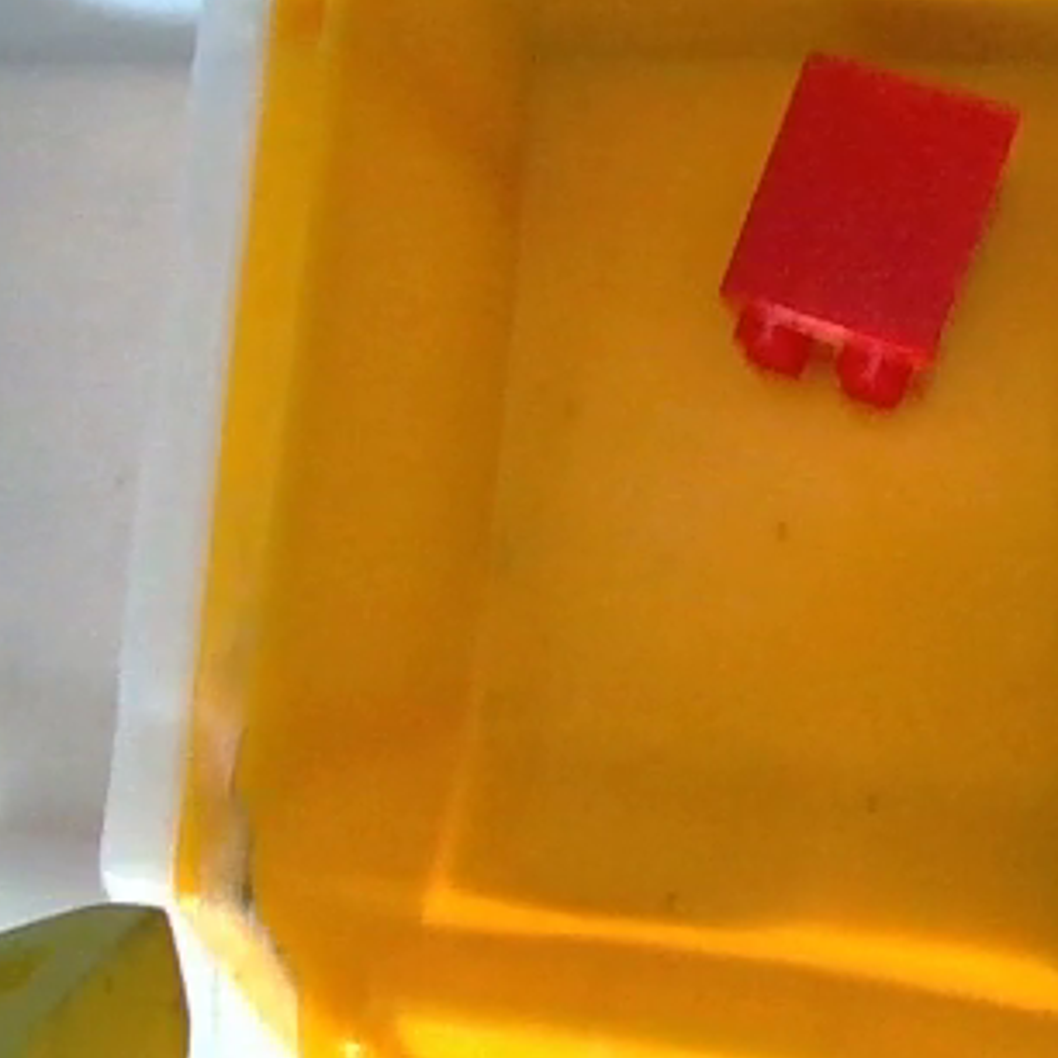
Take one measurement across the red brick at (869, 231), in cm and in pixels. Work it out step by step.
Physical size ≈ 3.2 cm
Endpoints: (756, 192), (969, 266)
Size in pixels = √((969 − 756)² + (266 − 192)²) = 225 px
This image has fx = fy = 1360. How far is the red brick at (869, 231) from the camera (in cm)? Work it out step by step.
Distance = focal length × physical size / size in pixels = 1360 × 3.2 / 225 = 19.3 cm
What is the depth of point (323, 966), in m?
0.175
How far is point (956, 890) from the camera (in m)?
0.210
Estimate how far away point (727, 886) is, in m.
0.217
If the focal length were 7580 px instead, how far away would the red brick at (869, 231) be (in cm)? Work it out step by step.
Distance = focal length × physical size / size in pixels = 7580 × 3.2 / 225 = 107.8 cm
